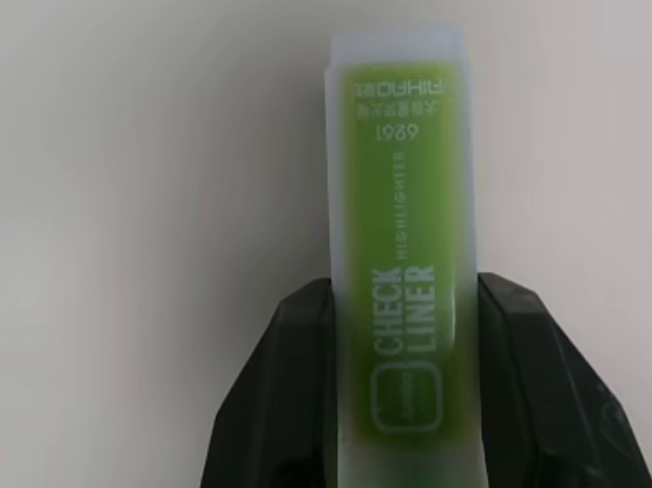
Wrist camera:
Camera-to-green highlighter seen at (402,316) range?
10.9 cm
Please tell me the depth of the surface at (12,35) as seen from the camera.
16.5 cm
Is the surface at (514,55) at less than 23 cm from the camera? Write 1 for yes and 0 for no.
1
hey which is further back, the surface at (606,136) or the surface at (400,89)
the surface at (606,136)
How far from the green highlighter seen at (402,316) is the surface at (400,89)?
3.8 cm
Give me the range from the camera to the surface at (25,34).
16.4 cm
